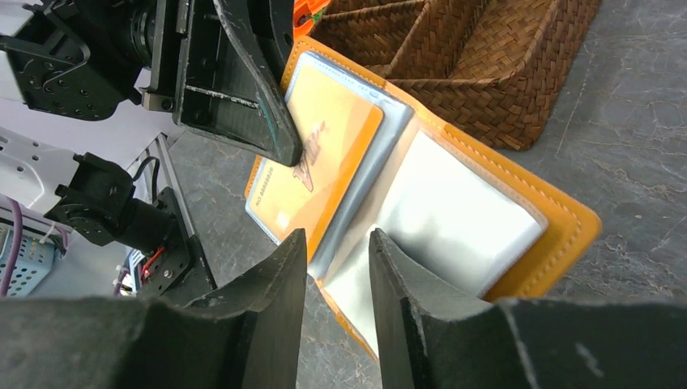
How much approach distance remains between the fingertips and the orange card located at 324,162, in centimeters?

3.2cm

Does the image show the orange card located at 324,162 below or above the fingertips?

above

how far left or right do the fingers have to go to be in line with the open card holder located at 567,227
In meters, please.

0.071m right

